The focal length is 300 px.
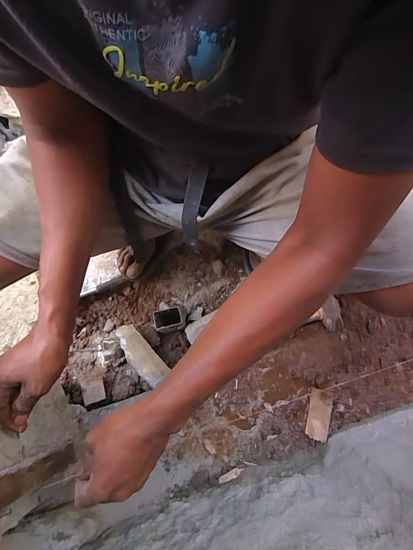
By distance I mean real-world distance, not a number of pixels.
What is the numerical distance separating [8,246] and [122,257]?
0.968 ft

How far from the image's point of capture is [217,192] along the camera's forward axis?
42.3 centimetres

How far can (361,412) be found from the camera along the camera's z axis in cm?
58.6

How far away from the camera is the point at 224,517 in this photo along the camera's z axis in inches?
17.03

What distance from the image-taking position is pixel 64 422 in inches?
20.71

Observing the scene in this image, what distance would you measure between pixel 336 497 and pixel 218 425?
250 mm

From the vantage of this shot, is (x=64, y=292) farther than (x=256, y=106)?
Yes

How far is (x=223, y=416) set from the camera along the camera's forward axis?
0.597 meters

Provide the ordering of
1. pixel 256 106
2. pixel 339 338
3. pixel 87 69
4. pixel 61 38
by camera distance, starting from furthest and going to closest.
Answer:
pixel 339 338 → pixel 256 106 → pixel 87 69 → pixel 61 38

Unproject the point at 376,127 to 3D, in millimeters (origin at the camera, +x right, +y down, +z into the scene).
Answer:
(112, -97, 194)

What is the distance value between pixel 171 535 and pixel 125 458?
0.226 meters

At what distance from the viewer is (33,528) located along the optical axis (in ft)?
1.469

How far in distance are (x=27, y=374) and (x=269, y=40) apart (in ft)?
1.339

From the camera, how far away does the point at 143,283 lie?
28.33 inches

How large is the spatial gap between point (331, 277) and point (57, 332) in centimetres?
32.2

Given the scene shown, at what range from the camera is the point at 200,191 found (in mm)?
406

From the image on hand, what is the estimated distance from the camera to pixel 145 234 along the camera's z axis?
517mm

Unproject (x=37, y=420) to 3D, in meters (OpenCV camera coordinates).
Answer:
(-0.262, 0.225, 0.457)

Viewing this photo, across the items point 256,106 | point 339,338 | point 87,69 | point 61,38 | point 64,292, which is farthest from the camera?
point 339,338

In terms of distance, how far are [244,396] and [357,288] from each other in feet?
1.137

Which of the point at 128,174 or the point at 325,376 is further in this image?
the point at 325,376

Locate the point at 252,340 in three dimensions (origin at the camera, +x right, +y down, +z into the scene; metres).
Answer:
(0.045, 0.064, 0.289)

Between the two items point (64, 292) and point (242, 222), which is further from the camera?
point (242, 222)
